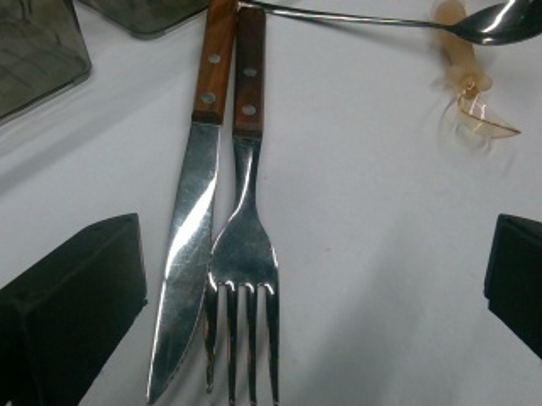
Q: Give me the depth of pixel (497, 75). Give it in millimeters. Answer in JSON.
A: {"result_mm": 219}
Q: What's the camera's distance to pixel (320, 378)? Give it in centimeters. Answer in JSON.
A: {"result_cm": 11.2}
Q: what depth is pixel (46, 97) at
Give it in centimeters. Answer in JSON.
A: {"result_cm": 16.3}
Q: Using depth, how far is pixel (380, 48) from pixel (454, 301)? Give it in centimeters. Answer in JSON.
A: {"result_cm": 15.7}
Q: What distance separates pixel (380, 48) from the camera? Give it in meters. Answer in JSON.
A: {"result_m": 0.219}
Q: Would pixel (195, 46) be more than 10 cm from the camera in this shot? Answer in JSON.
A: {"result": true}
